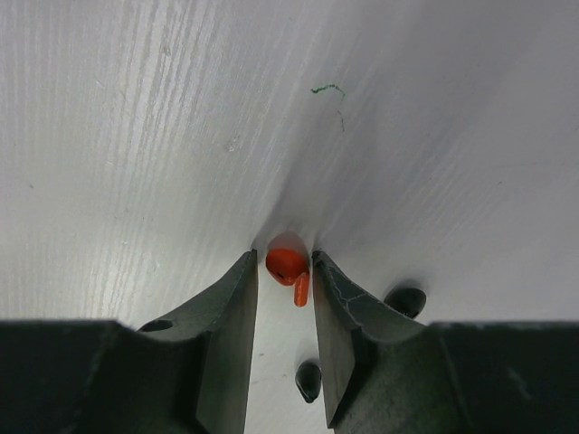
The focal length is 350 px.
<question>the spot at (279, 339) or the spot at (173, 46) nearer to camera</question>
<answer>The spot at (173, 46)</answer>
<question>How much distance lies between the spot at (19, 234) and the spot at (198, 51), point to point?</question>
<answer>11.2 centimetres</answer>
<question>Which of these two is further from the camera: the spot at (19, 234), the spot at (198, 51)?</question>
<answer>The spot at (19, 234)</answer>
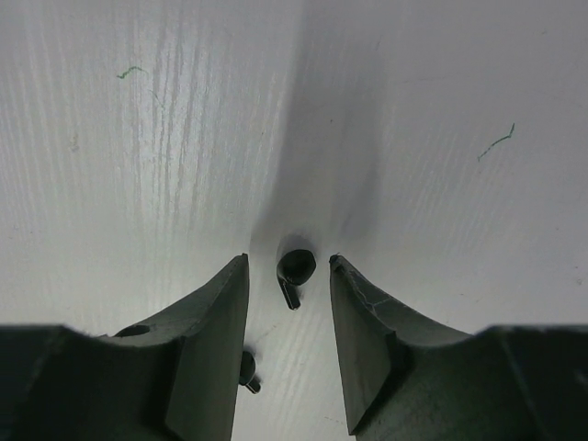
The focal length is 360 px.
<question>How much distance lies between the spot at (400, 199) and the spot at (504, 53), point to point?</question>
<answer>6.1 centimetres</answer>
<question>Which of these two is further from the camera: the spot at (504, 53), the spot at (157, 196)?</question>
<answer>The spot at (157, 196)</answer>
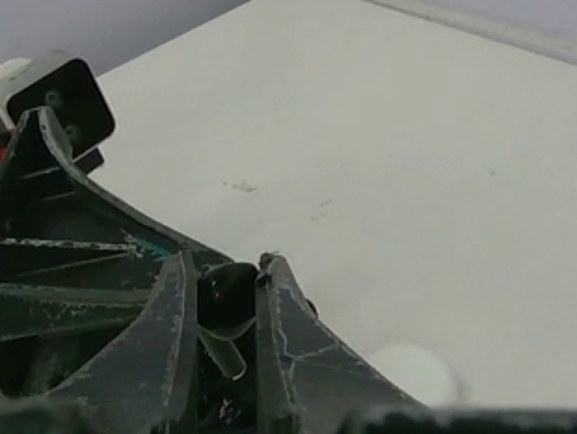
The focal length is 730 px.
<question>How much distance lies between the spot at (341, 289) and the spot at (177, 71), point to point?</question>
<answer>34.0 centimetres</answer>
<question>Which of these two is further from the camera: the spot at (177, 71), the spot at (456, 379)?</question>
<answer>The spot at (177, 71)</answer>
